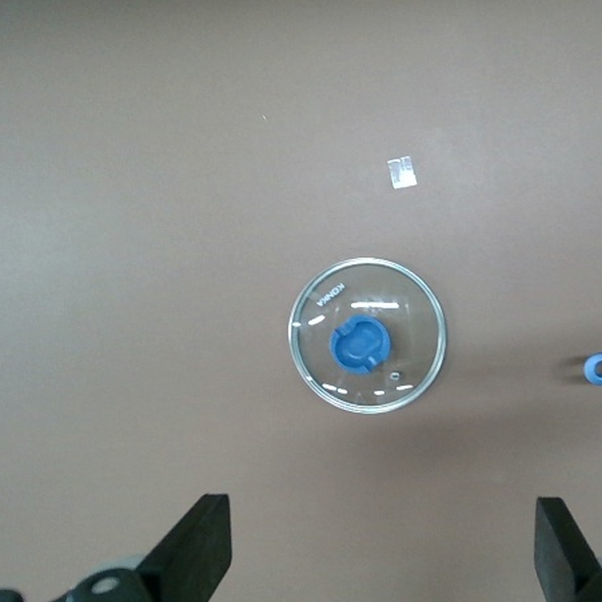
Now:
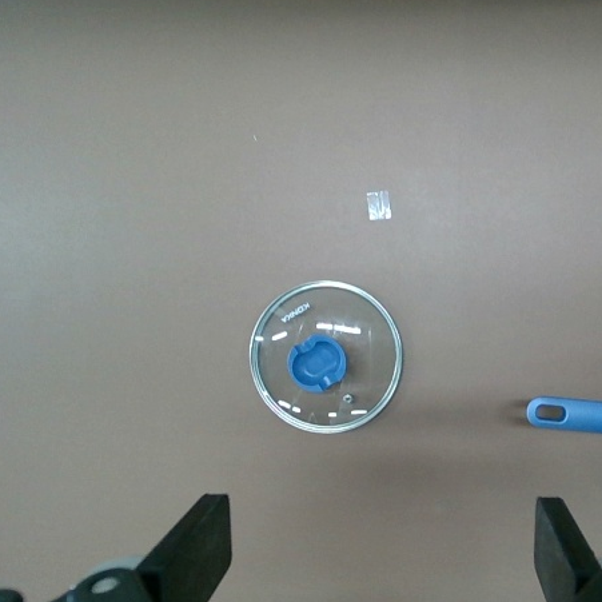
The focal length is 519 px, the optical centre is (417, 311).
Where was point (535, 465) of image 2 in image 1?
[594, 422]
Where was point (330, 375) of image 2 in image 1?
[375, 355]
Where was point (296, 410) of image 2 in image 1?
[343, 392]
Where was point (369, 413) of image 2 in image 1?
[417, 388]
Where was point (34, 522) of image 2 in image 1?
[105, 527]
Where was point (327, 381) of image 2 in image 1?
[372, 361]
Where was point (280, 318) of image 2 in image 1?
[316, 302]
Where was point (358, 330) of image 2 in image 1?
[396, 304]
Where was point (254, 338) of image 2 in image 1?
[292, 325]
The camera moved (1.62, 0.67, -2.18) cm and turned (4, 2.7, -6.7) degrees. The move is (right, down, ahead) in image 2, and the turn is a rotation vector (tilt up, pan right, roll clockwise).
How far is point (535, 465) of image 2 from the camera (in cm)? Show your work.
Same point in image 1: (594, 422)
Lens distortion: small
With the camera's turn undone = (594, 422) rotated by (-4, -2.7, 6.7) degrees = (554, 477)
Parallax in x = 554 - 535 = 19 px
Pixels from centre = 554 - 417 = 137 px
Depth = (focal length × move right - pixels from centre × move ahead) / parallax = (519 × 1.62 - 137 × (-2.18)) / 19 = (840.78 - (-298.66)) / 19 = 1139.44 / 19 = 60.0 cm
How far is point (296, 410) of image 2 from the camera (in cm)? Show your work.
Same point in image 1: (343, 392)
Lens distortion: small
With the camera's turn undone = (343, 392) rotated by (-4, -2.7, 6.7) degrees = (305, 419)
Parallax in x = 305 - 296 = 9 px, too small to triangulate
Depth by eye ≈ 59.6 cm
